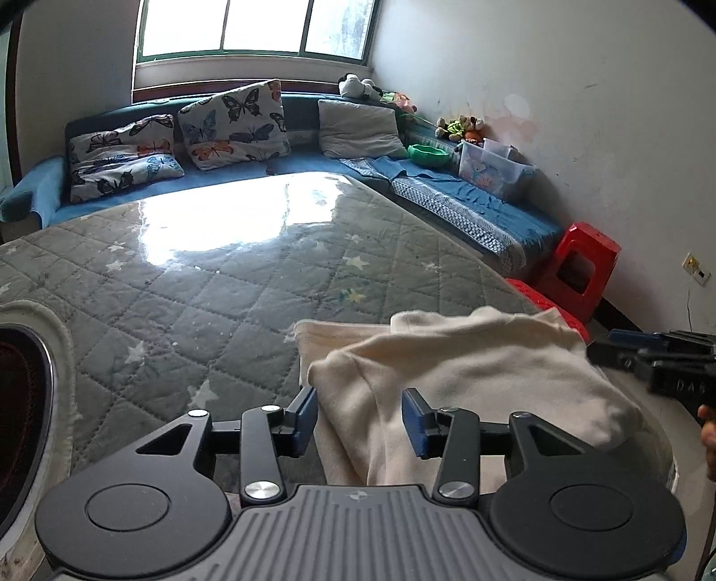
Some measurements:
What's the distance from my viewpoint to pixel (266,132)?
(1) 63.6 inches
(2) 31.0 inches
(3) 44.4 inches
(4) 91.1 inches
1
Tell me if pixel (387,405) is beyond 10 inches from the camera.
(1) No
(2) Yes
1
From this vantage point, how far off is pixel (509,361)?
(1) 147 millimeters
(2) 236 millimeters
2
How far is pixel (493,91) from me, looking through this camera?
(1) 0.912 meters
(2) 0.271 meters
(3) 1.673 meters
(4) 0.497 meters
3
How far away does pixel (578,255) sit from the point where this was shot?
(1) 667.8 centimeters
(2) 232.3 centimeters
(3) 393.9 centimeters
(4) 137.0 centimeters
4
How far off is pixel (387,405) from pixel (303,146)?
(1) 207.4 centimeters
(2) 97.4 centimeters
1
